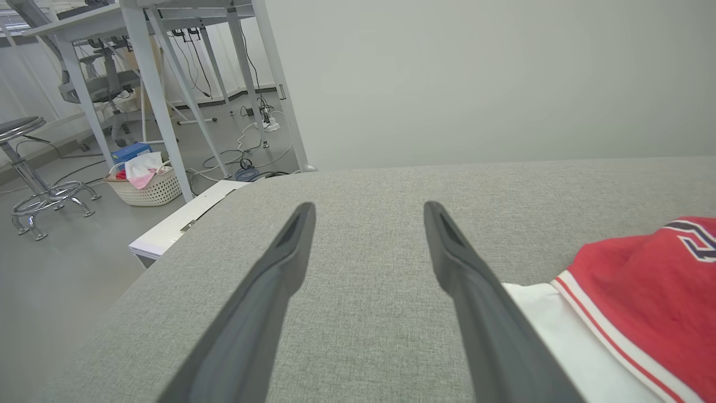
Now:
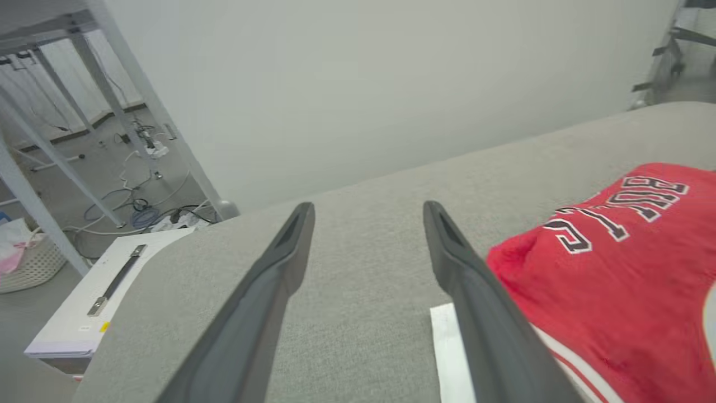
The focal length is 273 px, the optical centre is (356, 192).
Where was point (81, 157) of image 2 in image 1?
[214, 120]
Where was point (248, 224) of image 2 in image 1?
[322, 175]
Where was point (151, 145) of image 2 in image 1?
[267, 120]
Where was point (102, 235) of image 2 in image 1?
[212, 180]
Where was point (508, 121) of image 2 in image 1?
[642, 145]
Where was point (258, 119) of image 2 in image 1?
[357, 92]
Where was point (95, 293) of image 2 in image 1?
[191, 216]
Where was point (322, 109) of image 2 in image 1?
[420, 92]
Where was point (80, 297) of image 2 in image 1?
[179, 217]
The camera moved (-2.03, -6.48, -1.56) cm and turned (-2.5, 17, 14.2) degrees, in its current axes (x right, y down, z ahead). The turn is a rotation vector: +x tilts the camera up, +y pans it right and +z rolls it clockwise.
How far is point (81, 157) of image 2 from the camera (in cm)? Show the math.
In image 1: (214, 120)
Lens distortion: too large to triangulate
Depth by eye ≈ 185.6 cm
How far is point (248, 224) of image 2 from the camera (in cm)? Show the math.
In image 1: (322, 175)
Lens distortion: small
Corrected for the turn = (322, 175) rotated by (2.5, -17, -14.2) degrees = (229, 181)
Parallax in y = 181 - 224 = -43 px
Pixels from centre = 181 - 192 = -11 px
Depth = (focal length * move down - pixels from centre * move ahead) / parallax = (273 * (-6.48) - (-11) * (-1.56)) / (-43) = (-1769.04 - 17.16) / (-43) = -1786.2 / (-43) = 41.5 cm
